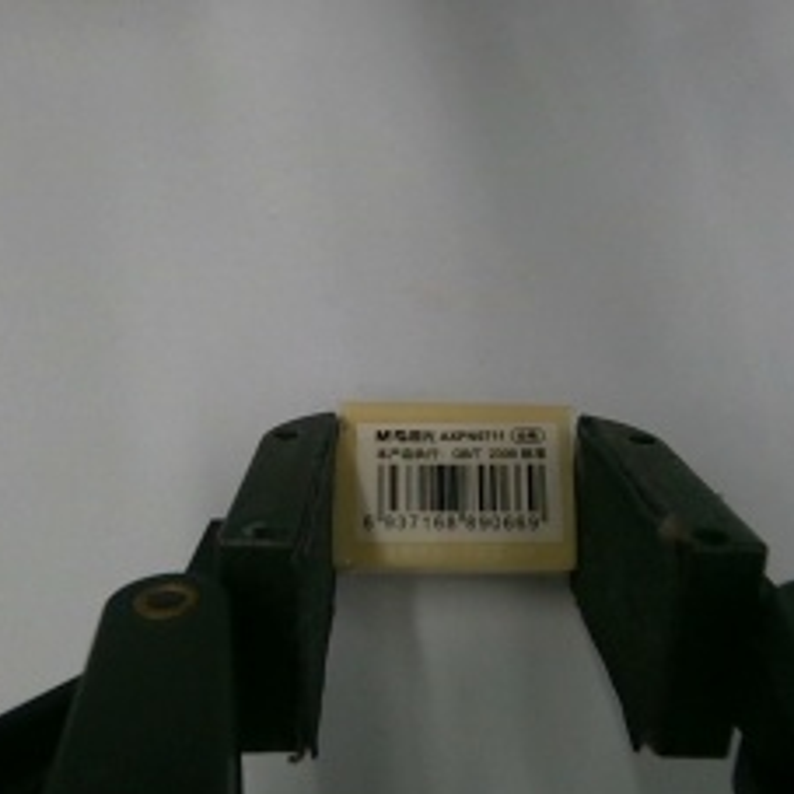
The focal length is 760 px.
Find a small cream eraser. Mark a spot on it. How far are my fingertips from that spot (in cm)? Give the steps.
Where the fingertips would meet: at (439, 477), depth ≈ 11.2 cm
Small cream eraser: at (449, 470), depth ≈ 10.4 cm
Ahead = object depth - fingertip depth = 10.4 - 11.2 = -0.8 cm
Right of the fingertips ≈ 0.1 cm
Down from the fingertips ≈ -0.2 cm
Distance = sqrt(ahead^2 + right^2 + down^2) = sqrt((-0.8)^2 + 0.1^2 + (-0.2)^2) = 0.8 cm
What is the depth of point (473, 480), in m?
0.10
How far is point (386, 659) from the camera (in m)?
0.11
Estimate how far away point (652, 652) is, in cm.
7.3
